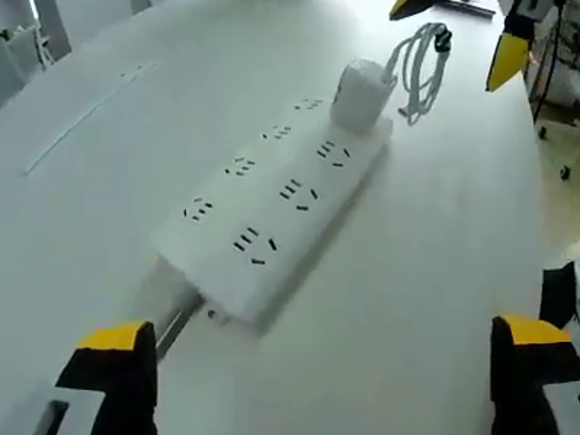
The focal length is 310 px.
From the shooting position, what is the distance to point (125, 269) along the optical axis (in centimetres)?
21.1

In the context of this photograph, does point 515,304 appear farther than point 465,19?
No

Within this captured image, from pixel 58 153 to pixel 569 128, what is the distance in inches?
92.44

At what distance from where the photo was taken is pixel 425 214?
21.0 cm

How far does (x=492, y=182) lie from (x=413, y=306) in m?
0.133

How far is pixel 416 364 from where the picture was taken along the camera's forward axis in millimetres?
151

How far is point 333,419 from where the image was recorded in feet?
0.459

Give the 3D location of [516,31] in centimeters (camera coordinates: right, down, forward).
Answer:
(16.5, -13.2, 14.7)

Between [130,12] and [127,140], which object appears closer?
[127,140]

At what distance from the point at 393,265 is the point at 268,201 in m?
0.091

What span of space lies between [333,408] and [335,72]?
350 millimetres

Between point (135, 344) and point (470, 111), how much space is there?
13.61 inches

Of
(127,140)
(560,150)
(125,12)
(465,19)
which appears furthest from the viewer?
(125,12)

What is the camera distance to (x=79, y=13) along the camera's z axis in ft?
5.289

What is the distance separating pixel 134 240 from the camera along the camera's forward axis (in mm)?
227

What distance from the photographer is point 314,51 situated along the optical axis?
1.289 feet

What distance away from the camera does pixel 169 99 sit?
0.356 meters

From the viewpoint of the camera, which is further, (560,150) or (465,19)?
(560,150)

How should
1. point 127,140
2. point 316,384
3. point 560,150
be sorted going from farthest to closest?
1. point 560,150
2. point 127,140
3. point 316,384

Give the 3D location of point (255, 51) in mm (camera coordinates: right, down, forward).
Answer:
(-57, -247, 414)

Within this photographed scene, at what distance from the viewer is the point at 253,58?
0.396m

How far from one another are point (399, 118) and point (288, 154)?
0.133 m

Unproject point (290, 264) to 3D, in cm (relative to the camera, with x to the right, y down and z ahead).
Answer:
(0.0, 2.8, 18.5)
